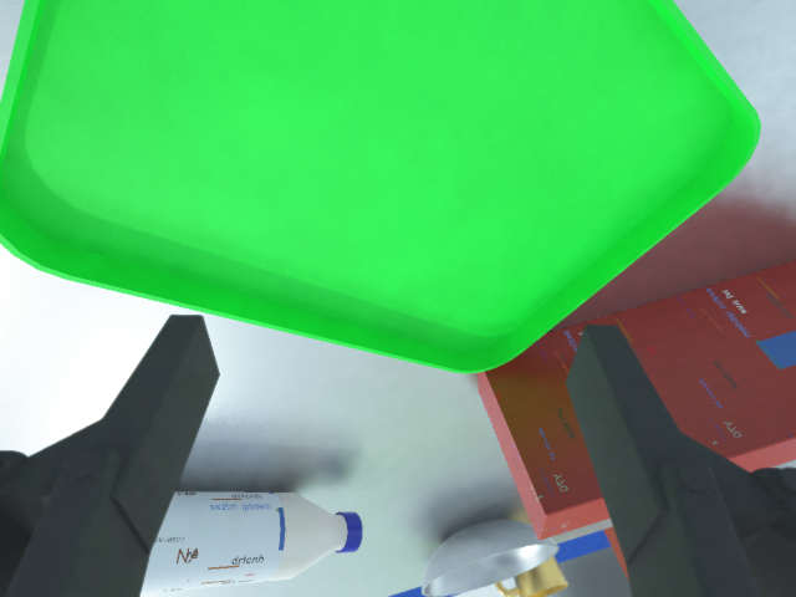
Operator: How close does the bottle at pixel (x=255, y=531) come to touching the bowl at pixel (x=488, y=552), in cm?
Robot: 17.6
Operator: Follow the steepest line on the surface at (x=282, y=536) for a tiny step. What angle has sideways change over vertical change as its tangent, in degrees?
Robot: 22
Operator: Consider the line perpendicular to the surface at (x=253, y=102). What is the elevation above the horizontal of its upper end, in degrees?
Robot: 90
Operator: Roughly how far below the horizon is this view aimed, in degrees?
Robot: 39
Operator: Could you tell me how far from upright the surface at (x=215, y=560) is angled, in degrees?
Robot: 46
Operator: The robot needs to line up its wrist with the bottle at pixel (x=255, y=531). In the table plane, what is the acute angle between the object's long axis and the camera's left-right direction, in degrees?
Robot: 34
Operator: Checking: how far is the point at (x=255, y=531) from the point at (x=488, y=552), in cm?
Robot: 29.1
